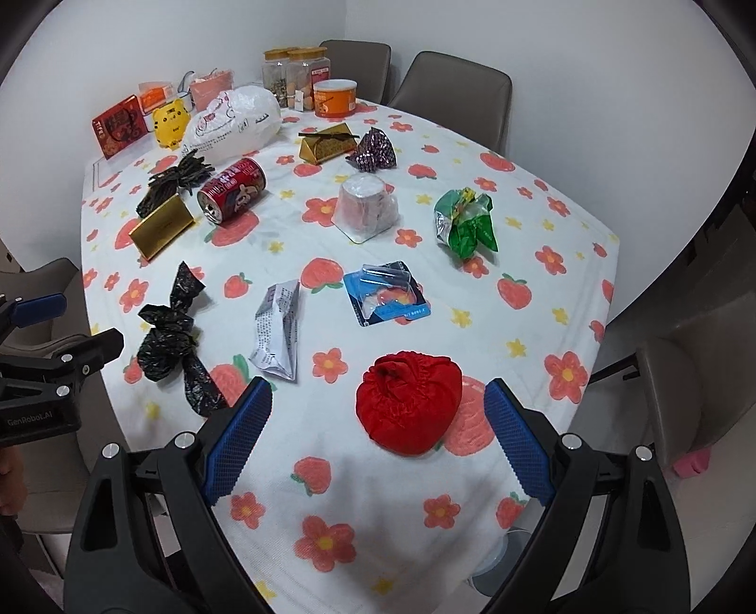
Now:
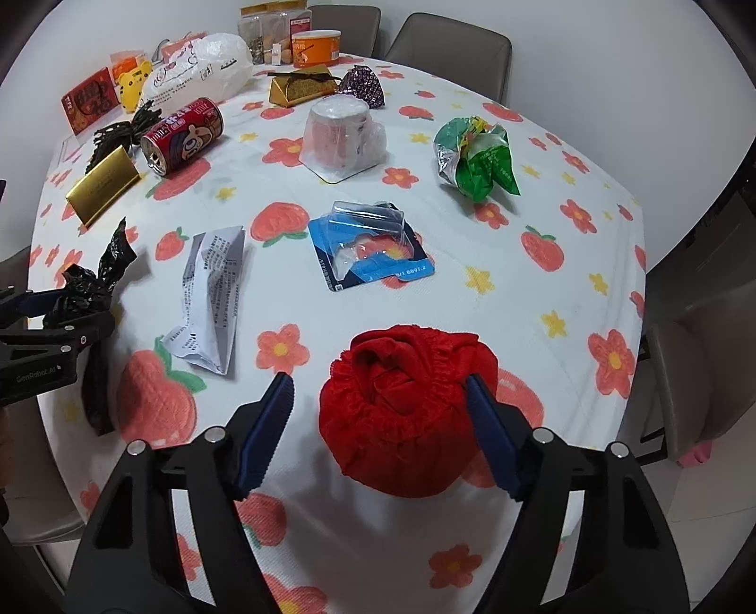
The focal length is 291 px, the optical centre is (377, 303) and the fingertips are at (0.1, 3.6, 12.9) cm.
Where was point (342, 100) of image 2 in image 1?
[365, 180]
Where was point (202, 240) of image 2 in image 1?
[274, 291]
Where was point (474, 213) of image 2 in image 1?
[462, 266]
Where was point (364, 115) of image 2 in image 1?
[382, 194]
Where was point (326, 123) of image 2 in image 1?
[354, 199]
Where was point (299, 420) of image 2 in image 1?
[343, 408]
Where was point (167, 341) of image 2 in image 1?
[250, 357]
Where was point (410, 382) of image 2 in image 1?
[405, 384]
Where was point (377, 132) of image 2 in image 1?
[391, 204]
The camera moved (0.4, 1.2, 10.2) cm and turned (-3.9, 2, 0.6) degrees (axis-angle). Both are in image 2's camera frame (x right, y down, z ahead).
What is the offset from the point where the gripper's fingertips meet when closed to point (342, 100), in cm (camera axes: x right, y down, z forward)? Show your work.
Same point in image 1: (365, 180)
Lens distortion: too large to triangulate
Depth ~ 21.5 cm
Right of the camera ~ -3.2 cm
Down from the camera ~ -18.3 cm
From the fingertips = (right, down, depth) - fingertips = (-3.2, -18.3, 21.5) - (0.1, 3.6, 12.9) = (-3.3, -21.9, 8.6) cm
Between the fingers? no
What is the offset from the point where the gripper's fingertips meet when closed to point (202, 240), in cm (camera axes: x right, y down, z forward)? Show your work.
Same point in image 1: (274, 291)
Lens distortion: too large to triangulate
Depth ~ 15.8 cm
Right of the camera ~ -11.2 cm
Down from the camera ~ -4.0 cm
From the fingertips = (right, down, depth) - fingertips = (-11.2, -4.0, 15.8) - (0.1, 3.6, 12.9) = (-11.3, -7.6, 2.9) cm
Between the fingers? no
